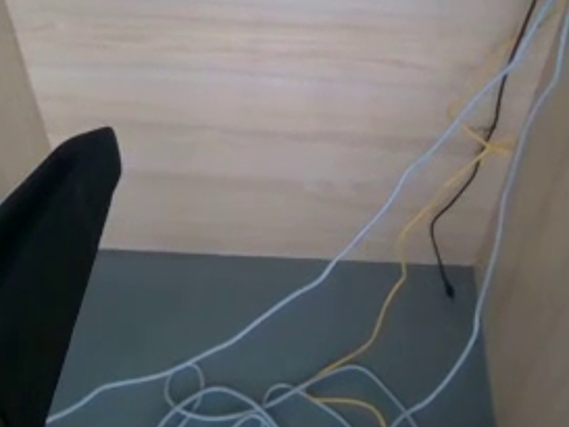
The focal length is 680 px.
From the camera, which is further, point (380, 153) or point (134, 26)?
point (380, 153)

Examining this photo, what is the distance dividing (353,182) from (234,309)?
0.296 m

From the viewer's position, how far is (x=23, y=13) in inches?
35.94

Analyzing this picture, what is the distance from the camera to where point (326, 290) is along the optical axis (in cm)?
119.8

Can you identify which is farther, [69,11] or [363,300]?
[363,300]

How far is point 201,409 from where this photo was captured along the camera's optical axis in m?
1.089

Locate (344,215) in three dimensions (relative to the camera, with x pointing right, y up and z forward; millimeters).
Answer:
(103, -5, 1154)

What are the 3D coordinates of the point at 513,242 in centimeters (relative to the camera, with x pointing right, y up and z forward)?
(33.4, -4.3, 99.8)

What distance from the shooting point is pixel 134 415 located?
3.564ft

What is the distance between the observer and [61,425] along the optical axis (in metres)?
1.076

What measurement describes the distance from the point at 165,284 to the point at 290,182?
11.48 inches

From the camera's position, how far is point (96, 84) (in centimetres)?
99.1

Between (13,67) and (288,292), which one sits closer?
(13,67)

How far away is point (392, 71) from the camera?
0.927 meters

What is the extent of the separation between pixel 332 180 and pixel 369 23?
0.291m

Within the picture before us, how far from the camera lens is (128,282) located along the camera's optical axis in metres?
1.221

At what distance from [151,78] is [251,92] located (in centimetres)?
13.9

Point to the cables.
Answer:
(294, 413)
